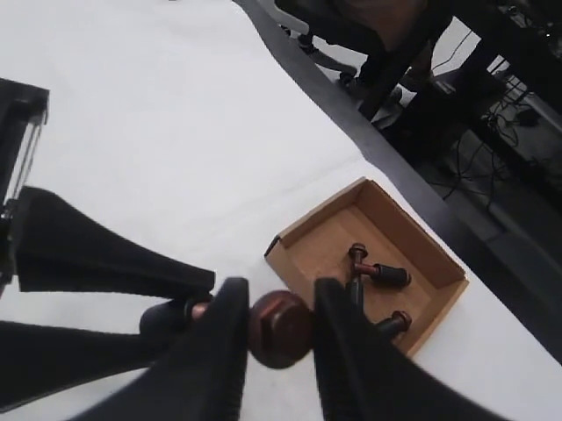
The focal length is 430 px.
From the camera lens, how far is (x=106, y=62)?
0.503m

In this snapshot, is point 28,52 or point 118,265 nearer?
point 118,265

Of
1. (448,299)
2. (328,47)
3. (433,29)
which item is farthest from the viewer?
(328,47)

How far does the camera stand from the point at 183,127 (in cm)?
48.9

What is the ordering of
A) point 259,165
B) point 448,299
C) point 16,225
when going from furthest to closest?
1. point 259,165
2. point 448,299
3. point 16,225

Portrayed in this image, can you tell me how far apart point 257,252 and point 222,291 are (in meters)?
0.323

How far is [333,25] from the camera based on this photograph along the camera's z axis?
1.468 m

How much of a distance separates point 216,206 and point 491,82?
1666mm

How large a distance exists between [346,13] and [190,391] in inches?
61.75

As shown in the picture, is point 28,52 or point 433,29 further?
point 433,29

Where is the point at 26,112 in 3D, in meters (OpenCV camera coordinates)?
(-0.096, -0.030, 0.164)

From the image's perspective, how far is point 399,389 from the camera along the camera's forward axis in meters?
0.068

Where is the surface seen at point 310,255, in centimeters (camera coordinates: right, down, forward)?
(3.1, 6.7, 44.6)

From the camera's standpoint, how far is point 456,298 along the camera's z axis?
431mm

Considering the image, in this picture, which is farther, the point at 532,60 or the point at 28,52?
the point at 532,60

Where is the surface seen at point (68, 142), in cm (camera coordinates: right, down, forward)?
(-20.5, -4.8, 42.1)

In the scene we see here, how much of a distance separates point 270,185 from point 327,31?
3.772 feet

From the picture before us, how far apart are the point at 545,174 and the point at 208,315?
2.370 metres

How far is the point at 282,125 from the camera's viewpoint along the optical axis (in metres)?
0.554

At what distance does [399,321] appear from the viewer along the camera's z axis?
1.374ft

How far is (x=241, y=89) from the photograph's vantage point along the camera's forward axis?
566 mm

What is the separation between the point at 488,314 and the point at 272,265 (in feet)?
0.868

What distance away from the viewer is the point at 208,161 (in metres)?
0.472
